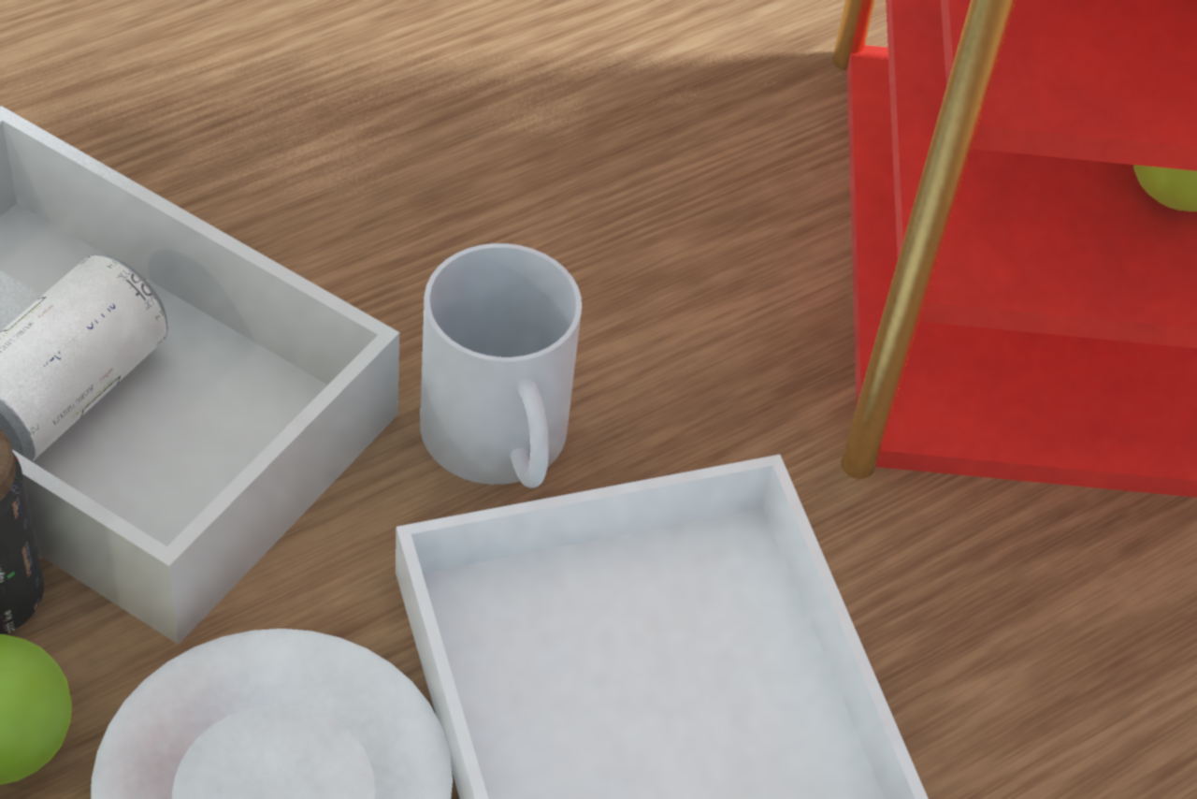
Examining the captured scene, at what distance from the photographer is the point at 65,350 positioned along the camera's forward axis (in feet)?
4.007

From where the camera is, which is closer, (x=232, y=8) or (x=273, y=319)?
(x=273, y=319)

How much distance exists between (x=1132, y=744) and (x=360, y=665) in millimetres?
424

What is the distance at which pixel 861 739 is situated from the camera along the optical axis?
3.848ft

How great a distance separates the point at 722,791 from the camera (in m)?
1.149

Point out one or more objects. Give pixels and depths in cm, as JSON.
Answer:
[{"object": "can", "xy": [74, 349], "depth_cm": 122.4}]

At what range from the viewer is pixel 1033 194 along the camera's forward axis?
124.5cm

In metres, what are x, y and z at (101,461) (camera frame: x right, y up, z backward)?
(-0.286, -0.036, -1.250)

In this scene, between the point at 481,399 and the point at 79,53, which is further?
the point at 79,53

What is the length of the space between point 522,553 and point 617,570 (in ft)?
0.180

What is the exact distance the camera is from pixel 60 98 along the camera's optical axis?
143.7cm

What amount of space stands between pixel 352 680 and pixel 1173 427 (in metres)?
0.523

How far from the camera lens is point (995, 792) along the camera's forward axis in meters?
1.166

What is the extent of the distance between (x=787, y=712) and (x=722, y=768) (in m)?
0.052

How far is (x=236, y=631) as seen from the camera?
1.190 meters

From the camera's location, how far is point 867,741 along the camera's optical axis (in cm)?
116.5

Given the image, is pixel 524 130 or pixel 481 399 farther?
pixel 524 130

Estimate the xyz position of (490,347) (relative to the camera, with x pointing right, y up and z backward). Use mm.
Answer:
(-65, 31, -1302)
